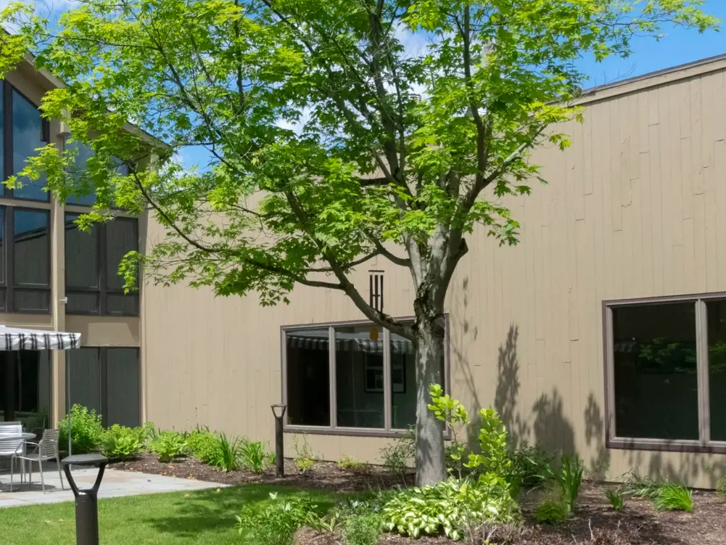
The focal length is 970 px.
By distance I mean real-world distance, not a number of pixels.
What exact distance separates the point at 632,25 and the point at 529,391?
15.8ft

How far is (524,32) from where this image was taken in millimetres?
8259

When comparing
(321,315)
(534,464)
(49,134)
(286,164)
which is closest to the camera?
(286,164)

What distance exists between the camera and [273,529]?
7.55 metres

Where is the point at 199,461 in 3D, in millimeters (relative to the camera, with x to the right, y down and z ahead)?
(-2662, 3080, 15488)

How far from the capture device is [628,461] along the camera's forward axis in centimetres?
1143

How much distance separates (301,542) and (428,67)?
4.46m

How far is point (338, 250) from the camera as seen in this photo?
9.62 metres

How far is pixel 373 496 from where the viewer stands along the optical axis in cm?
1030

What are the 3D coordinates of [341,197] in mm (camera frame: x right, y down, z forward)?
(-199, -657, 8756)

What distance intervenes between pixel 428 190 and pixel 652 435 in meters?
4.62

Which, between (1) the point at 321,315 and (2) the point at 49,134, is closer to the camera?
(1) the point at 321,315

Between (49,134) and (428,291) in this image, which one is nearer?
(428,291)

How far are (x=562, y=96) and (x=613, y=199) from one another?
2854 millimetres

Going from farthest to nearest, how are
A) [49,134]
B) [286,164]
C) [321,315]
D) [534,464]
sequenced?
[49,134], [321,315], [534,464], [286,164]

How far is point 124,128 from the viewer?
31.1ft

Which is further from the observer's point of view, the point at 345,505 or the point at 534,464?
the point at 534,464

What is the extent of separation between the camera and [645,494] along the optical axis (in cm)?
1072

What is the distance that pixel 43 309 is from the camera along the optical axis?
1724 cm

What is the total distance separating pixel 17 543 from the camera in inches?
325

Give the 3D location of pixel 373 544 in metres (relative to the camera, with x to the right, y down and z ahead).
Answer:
(0.08, 2.04, 7.23)

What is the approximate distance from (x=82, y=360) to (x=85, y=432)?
2.05m

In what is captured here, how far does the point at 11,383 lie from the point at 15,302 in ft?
4.88
